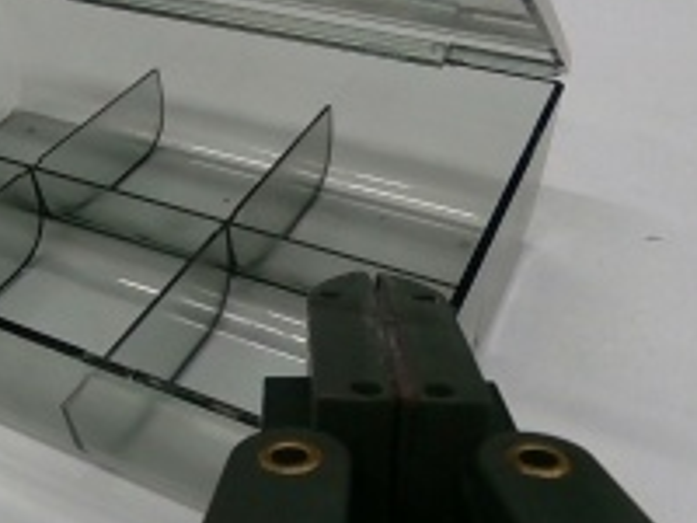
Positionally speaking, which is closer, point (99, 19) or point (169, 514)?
point (169, 514)

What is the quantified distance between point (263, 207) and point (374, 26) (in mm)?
54

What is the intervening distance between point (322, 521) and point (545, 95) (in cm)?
15.1

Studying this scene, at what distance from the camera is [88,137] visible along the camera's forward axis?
0.213m

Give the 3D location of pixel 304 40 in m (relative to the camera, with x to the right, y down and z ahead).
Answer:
(-0.012, -0.060, 0.209)

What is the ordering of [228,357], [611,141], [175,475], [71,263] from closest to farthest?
[175,475] < [228,357] < [71,263] < [611,141]

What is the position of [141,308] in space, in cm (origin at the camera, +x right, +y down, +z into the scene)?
(-5.2, 1.2, 18.8)

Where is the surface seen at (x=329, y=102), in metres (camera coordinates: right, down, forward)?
(-0.006, -0.045, 0.218)

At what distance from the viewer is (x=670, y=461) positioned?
0.157 metres

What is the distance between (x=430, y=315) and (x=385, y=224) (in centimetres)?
11.8

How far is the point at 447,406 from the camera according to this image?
0.077m

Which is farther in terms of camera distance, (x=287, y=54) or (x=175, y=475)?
(x=287, y=54)

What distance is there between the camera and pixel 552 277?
0.201 m

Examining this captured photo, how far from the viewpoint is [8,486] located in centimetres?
14.9

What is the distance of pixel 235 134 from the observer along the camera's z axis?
240mm

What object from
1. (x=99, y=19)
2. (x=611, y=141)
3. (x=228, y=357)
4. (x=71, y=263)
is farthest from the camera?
(x=611, y=141)

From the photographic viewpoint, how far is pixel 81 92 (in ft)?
0.826

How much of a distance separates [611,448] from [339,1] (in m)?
0.125

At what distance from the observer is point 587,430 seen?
6.41 inches

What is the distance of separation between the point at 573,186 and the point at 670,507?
0.109 meters

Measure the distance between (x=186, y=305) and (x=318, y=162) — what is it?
6.1cm

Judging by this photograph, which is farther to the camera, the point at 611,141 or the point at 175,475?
the point at 611,141

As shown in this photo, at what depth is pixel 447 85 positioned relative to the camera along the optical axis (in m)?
0.200
